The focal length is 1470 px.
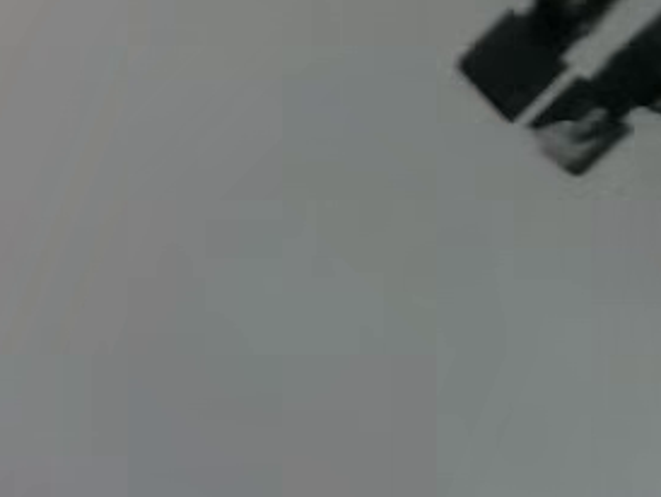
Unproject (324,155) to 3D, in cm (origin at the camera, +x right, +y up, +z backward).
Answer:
(-0.3, 3.9, -61.2)

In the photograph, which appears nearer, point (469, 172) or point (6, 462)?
point (6, 462)

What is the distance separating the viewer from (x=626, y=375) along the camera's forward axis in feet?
2.082

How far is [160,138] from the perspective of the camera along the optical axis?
574mm

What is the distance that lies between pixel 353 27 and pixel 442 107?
0.053 metres

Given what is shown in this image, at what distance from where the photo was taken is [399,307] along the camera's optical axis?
0.589 m

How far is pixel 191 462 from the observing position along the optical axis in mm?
506

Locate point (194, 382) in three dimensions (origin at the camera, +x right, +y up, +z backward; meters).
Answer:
(-0.049, -0.048, -0.523)

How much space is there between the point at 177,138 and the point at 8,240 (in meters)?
0.091

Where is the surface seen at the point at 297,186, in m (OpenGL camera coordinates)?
(-0.013, 0.025, -0.596)

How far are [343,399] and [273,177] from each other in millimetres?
99

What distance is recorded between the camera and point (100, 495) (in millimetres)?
482

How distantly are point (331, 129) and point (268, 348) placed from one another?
0.385 feet

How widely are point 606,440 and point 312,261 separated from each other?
14.5 cm

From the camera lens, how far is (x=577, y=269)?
2.136 ft

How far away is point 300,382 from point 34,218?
4.52 inches

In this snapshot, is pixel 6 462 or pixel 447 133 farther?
pixel 447 133

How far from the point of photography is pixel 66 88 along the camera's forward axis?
0.565 m

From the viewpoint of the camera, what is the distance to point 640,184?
2.287 feet

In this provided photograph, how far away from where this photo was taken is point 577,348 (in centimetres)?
62.6
